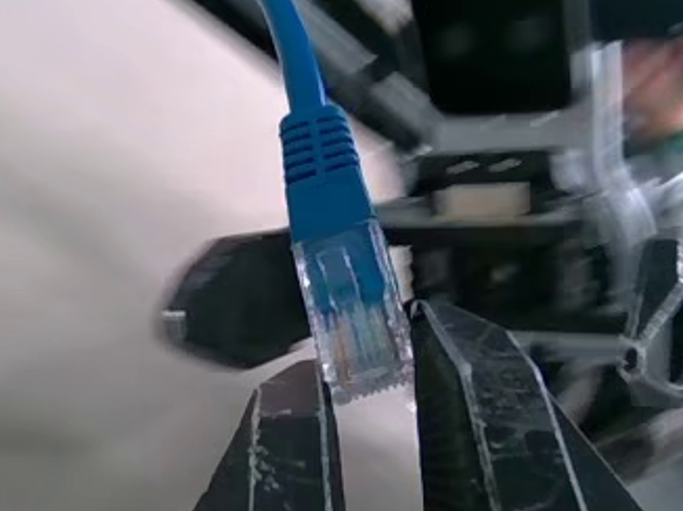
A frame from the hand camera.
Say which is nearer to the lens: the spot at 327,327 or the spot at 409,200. spot at 327,327
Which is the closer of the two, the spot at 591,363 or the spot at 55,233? spot at 591,363
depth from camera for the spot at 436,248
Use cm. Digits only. 20.0
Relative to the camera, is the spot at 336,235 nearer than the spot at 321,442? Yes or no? No
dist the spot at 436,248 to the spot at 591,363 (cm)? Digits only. 4.5
